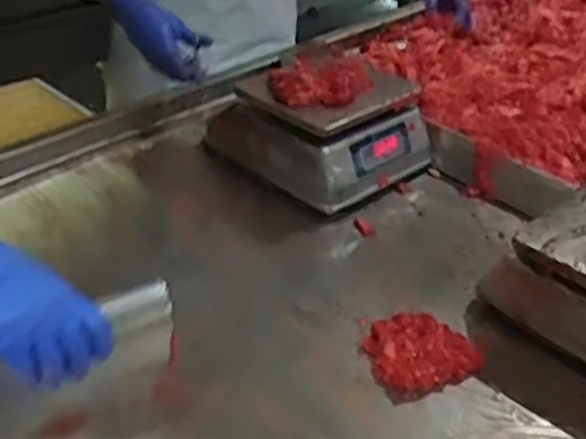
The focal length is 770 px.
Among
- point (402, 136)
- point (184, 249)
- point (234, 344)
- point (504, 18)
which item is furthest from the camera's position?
point (504, 18)

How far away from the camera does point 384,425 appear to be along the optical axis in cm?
76.7

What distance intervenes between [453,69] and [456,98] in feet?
0.415

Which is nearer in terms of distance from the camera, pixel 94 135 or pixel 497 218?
pixel 497 218

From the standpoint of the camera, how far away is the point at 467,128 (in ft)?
4.129

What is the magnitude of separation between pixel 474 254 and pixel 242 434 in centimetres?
41.4

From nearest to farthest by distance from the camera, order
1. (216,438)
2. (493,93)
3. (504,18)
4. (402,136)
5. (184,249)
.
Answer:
(216,438) → (184,249) → (402,136) → (493,93) → (504,18)

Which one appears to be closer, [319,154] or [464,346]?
[464,346]

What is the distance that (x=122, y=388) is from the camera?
800 millimetres

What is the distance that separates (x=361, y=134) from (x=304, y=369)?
1.238 ft

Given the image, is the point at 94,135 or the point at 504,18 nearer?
the point at 94,135

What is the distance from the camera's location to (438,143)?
117.2 cm

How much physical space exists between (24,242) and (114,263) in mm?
134

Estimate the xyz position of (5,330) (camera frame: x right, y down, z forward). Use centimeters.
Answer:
(-24.0, 9.3, 65.6)

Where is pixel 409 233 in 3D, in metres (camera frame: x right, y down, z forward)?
(0.160, 0.019, 1.060)

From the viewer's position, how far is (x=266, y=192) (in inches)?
43.40

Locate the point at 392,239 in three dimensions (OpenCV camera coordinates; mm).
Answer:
(134, 27, 1046)

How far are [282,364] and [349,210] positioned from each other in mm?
297

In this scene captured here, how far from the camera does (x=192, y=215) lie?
1.075 meters

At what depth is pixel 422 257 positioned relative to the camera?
3.330 ft

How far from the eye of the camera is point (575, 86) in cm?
125.9

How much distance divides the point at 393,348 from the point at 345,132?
0.339m

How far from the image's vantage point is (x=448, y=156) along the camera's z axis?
116.0 centimetres
